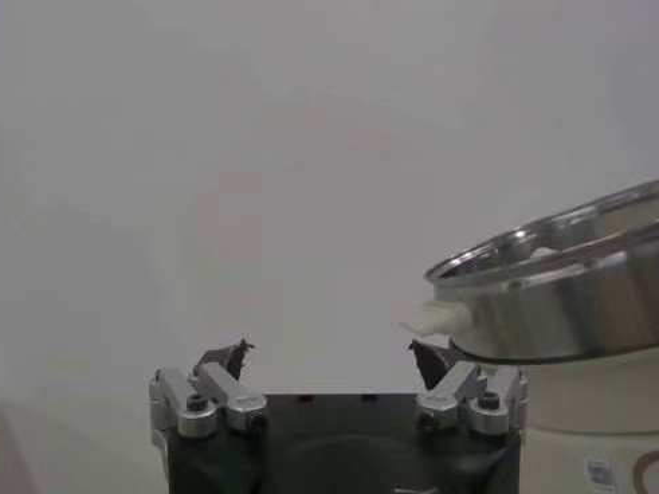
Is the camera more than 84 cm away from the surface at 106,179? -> No
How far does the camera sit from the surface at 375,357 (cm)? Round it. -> Roughly 67 cm.
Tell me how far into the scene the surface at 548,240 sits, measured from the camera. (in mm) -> About 511 mm.
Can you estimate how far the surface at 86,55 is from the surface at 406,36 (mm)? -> Close to 465 mm.
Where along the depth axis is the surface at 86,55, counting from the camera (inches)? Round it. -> Depth: 25 in.
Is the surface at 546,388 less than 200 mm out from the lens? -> No
